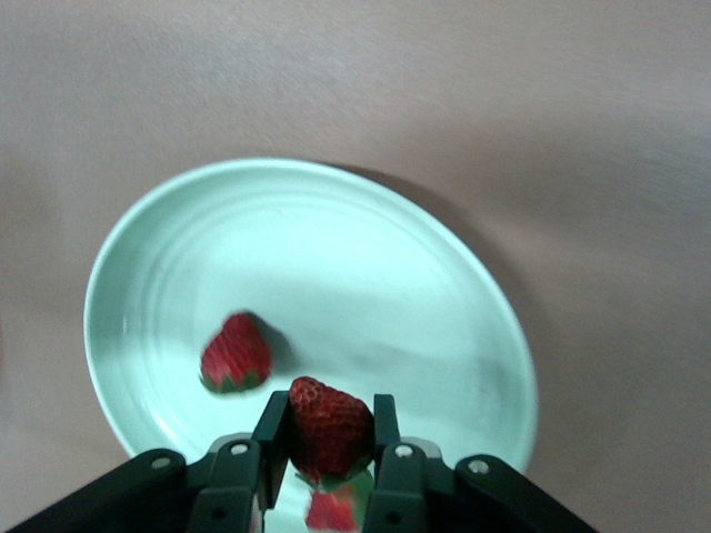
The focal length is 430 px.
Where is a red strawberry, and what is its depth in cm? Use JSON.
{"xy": [236, 365], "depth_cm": 17.8}
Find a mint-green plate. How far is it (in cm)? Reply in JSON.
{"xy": [379, 302], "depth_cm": 18.3}
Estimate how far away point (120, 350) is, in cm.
20.3
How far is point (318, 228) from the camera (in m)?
0.18
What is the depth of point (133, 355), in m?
0.21
